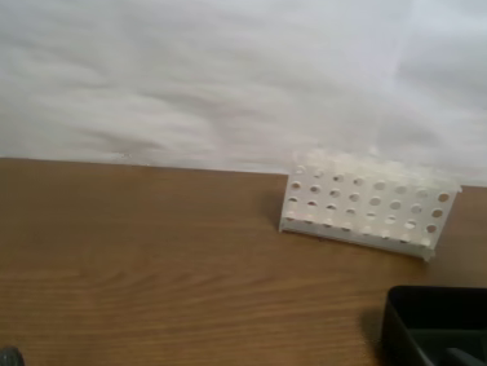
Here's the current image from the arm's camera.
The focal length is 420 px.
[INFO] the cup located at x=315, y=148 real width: Not visible.
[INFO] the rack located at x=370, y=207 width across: 102 mm.
